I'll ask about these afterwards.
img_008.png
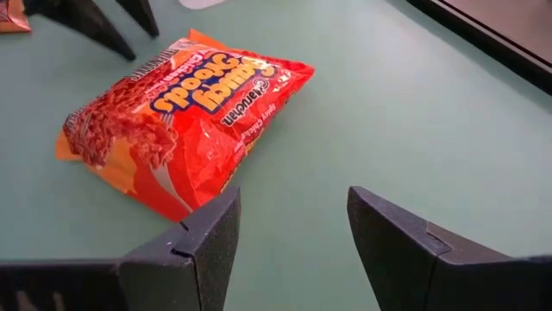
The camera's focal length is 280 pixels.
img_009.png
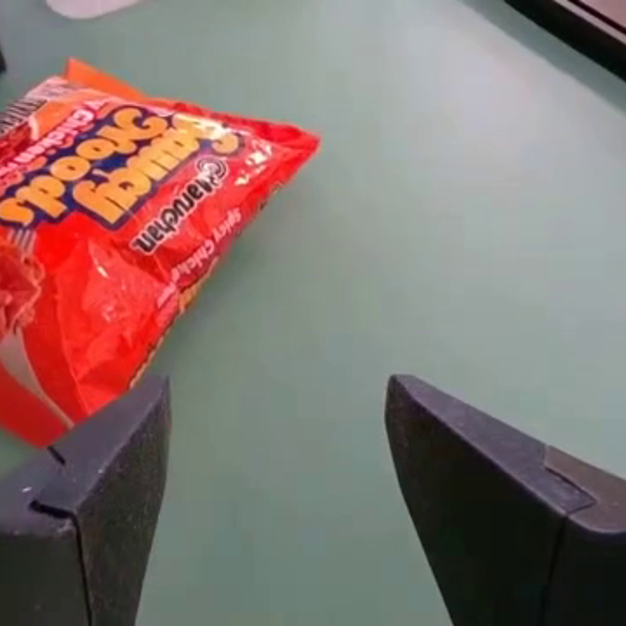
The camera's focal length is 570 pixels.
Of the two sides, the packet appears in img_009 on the left.
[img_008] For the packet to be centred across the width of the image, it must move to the right.
